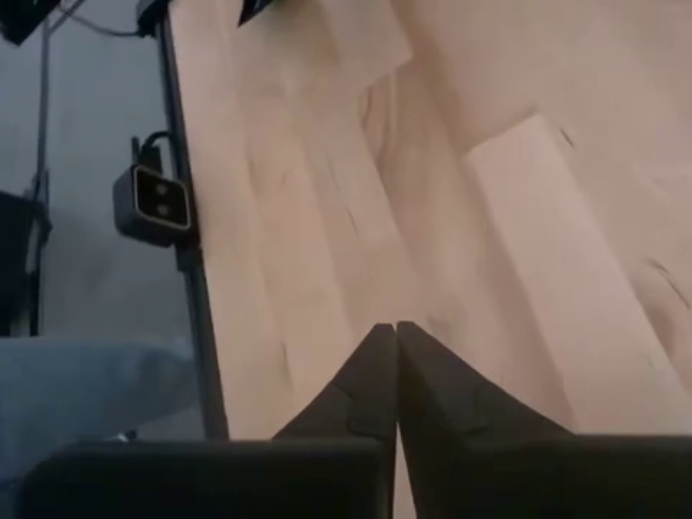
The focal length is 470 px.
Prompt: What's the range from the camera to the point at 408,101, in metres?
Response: 0.283

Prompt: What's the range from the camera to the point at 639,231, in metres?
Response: 0.202

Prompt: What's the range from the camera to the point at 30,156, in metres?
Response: 2.375

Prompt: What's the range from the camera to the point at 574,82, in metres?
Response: 0.233

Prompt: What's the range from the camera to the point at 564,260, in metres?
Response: 0.216

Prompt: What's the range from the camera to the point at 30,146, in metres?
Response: 2.402

